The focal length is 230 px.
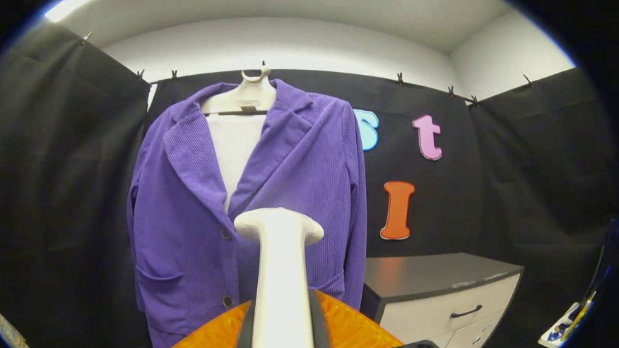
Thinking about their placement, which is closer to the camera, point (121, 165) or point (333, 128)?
point (333, 128)

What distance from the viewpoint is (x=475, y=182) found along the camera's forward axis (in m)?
1.098

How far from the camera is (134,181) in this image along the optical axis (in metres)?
0.343

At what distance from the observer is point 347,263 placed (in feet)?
1.253

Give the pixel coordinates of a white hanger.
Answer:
[249,97]

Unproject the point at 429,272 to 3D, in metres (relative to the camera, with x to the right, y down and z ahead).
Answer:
(0.317, 0.271, 0.482)

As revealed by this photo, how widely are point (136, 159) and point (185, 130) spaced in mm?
925

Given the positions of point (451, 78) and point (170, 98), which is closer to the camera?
point (170, 98)

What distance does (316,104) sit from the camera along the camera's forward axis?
0.437 metres

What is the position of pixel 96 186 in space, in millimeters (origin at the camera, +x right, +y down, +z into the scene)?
(-907, 12, 682)

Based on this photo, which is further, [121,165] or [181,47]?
[181,47]

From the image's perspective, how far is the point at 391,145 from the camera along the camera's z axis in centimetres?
111.1

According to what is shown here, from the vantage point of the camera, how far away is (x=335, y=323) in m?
0.088

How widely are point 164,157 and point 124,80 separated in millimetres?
1074

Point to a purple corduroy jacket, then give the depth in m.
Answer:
[195,226], 0.331 m

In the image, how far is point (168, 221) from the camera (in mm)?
334

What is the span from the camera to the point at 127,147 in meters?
0.925

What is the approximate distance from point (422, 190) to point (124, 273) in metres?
1.565

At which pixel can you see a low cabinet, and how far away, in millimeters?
(449,297), 364 millimeters

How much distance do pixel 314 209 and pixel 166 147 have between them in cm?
28.7

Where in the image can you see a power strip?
(564,327)
